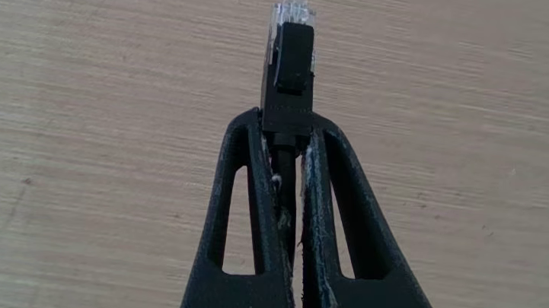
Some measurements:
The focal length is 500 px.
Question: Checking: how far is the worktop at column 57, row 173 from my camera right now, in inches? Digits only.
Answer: 10

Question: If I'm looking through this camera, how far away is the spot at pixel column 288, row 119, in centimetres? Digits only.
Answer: 12

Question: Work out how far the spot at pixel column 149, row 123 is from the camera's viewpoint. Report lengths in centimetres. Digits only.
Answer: 28

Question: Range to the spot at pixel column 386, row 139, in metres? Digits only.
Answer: 0.30

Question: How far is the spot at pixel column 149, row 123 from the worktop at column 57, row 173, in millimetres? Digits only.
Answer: 58

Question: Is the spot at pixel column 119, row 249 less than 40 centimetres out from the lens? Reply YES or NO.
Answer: YES

